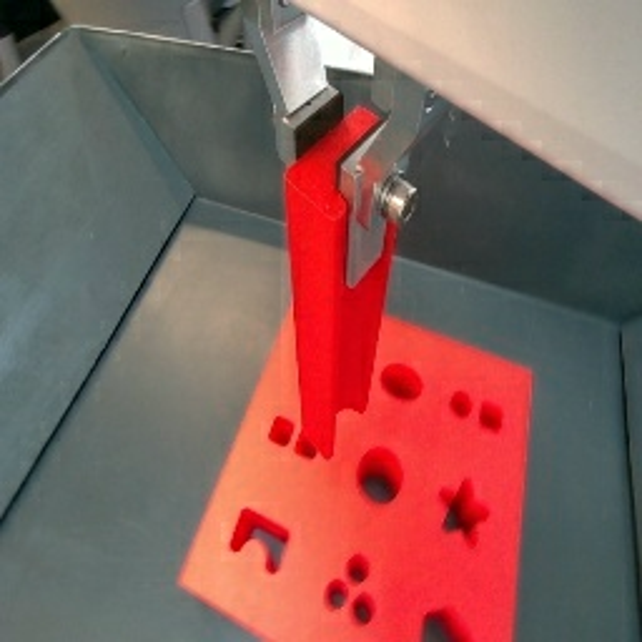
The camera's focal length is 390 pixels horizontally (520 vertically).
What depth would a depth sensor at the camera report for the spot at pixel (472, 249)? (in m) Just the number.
0.442
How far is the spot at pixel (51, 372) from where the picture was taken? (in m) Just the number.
0.399
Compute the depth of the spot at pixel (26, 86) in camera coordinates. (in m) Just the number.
0.427
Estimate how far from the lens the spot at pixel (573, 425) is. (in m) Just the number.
0.375
